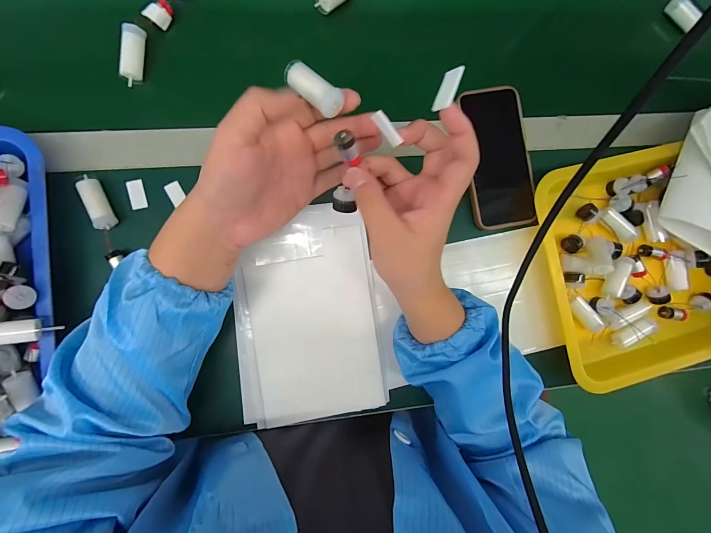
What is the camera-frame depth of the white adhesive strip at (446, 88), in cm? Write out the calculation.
Edge pixels: (457, 66), (440, 111)
Actual size parallel to the image plane ~ 3.3 cm
Apparent size = sqrt((457 - 440)**2 + (111 - 66)**2) = 48 px
Focal length ~ 330 px
Depth = focal length * actual size / apparent size = 330 * 3.3 / 48 = 22.7 cm
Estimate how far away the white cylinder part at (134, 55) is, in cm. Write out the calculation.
Edge pixels: (134, 24), (130, 87)
Actual size parallel to the image plane ~ 6.5 cm
Apparent size = sqrt((134 - 130)**2 + (87 - 24)**2) = 63 px
Depth = focal length * actual size / apparent size = 330 * 6.5 / 63 = 34.0 cm
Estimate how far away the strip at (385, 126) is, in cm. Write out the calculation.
Edge pixels: (375, 111), (398, 146)
Actual size parallel to the image plane ~ 3.2 cm
Apparent size = sqrt((398 - 375)**2 + (146 - 111)**2) = 42 px
Depth = focal length * actual size / apparent size = 330 * 3.2 / 42 = 25.1 cm
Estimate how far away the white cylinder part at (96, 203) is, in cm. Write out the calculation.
Edge pixels: (83, 175), (109, 230)
Actual size parallel to the image plane ~ 6.2 cm
Apparent size = sqrt((109 - 83)**2 + (230 - 175)**2) = 61 px
Depth = focal length * actual size / apparent size = 330 * 6.2 / 61 = 33.5 cm
